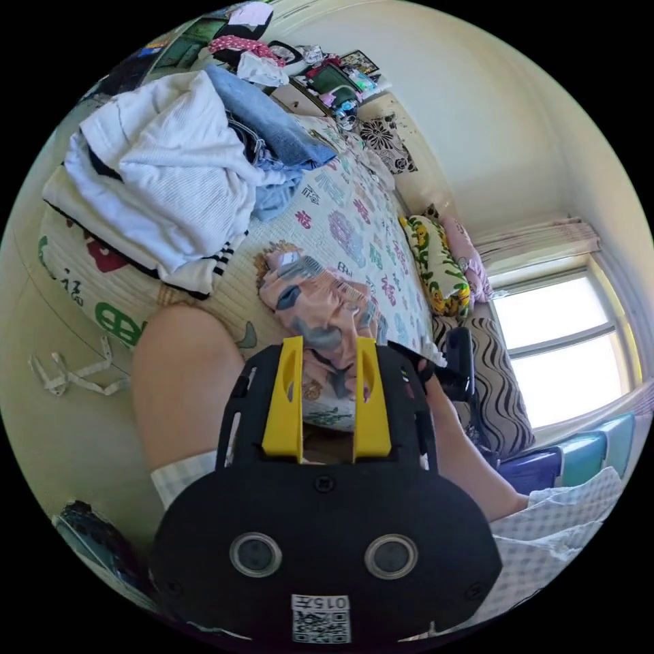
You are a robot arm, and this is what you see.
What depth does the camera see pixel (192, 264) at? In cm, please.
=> Around 14.1 cm
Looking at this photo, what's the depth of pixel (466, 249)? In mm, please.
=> Around 1004 mm
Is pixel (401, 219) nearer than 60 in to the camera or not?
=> Yes
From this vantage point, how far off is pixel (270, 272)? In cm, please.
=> Around 22.5 cm
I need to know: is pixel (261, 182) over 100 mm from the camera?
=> Yes
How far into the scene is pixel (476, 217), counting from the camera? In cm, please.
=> Around 135.3 cm
